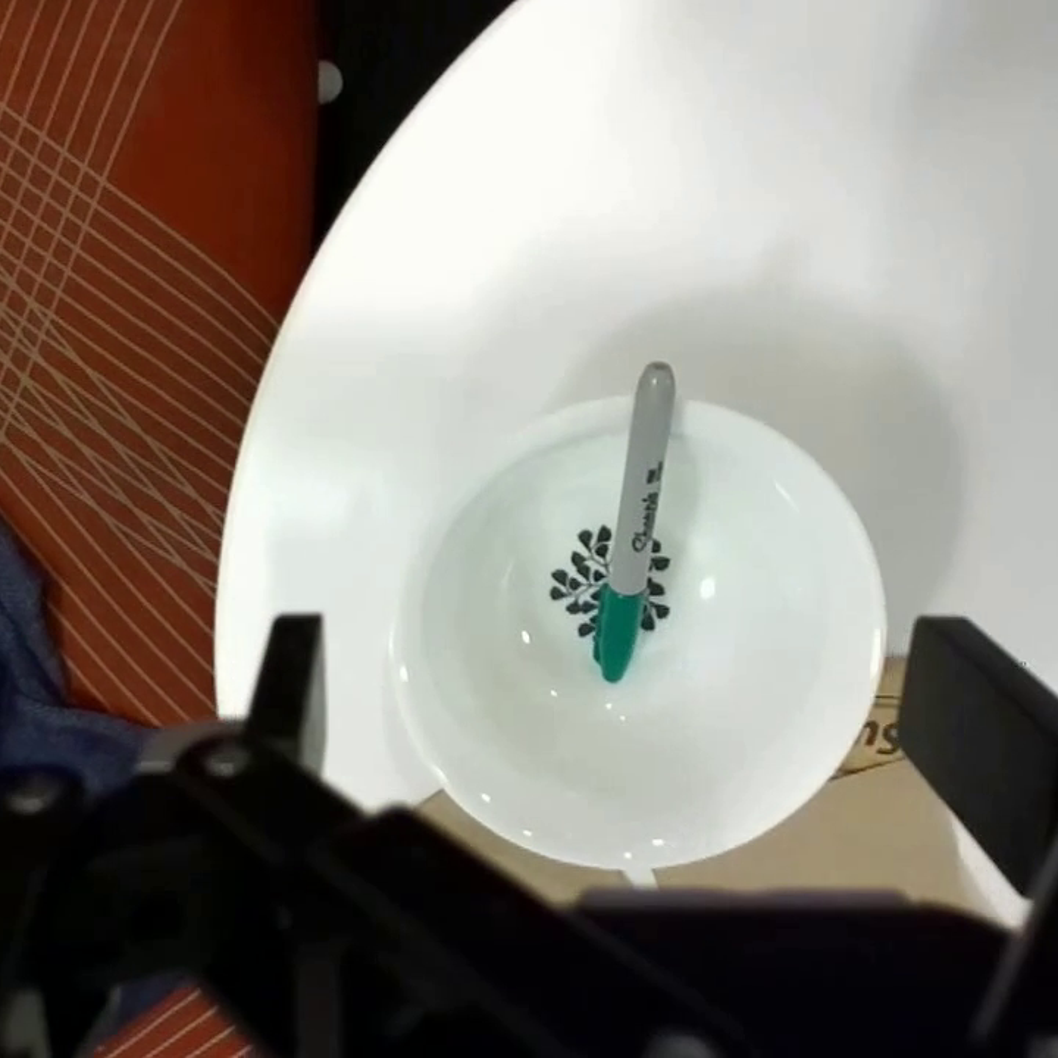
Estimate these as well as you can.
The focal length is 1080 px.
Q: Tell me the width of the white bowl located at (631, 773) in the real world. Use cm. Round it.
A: The white bowl located at (631, 773) measures 14 cm across.
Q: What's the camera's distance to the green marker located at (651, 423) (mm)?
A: The green marker located at (651, 423) appears at a camera distance of 297 mm.
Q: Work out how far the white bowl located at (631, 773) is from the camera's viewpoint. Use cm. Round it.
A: The camera is separated from the white bowl located at (631, 773) by 36 cm.
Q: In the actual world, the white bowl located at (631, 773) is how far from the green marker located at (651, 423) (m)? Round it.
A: As the crow flies, the white bowl located at (631, 773) to the green marker located at (651, 423) is 0.13 m.
